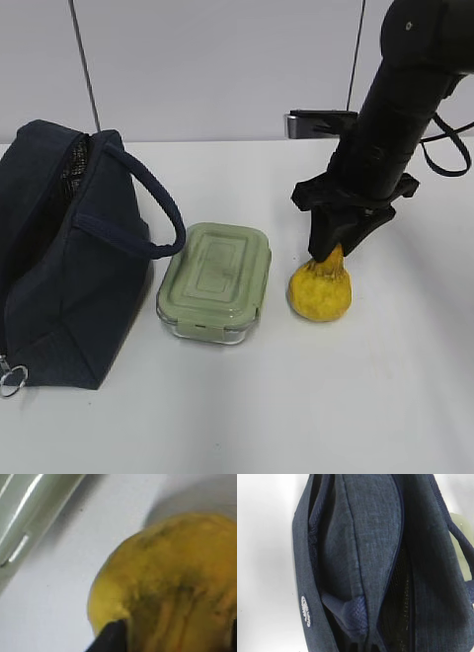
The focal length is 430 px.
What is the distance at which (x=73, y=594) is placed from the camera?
223mm

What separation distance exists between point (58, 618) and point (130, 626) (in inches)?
4.76

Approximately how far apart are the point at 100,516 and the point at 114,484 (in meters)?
0.017

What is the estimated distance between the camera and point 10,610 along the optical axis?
243 mm

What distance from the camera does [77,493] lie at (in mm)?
203

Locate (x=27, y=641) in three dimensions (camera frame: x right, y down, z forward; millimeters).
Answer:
(-48, 42, 245)

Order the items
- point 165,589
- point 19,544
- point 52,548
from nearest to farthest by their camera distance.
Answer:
1. point 165,589
2. point 19,544
3. point 52,548

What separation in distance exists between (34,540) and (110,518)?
0.045 m

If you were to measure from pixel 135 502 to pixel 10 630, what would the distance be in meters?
0.106

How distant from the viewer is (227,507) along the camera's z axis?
0.578 ft

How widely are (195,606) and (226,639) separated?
12 mm

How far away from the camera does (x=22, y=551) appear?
16.7 cm

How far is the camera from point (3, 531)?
0.504ft

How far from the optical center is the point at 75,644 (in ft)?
0.764

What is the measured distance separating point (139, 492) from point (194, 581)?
81mm

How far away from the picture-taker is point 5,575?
0.171m

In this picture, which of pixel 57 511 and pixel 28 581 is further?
pixel 28 581

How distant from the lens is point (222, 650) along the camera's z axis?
0.110 m

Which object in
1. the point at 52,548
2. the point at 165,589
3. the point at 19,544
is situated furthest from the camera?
the point at 52,548

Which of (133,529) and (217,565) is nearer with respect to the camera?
(217,565)

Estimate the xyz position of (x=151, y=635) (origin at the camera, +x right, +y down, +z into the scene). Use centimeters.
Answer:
(0.8, 1.8, 11.0)

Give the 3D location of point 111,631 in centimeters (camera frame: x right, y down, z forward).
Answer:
(-0.2, 1.7, 10.9)

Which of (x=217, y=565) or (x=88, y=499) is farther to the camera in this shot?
(x=88, y=499)
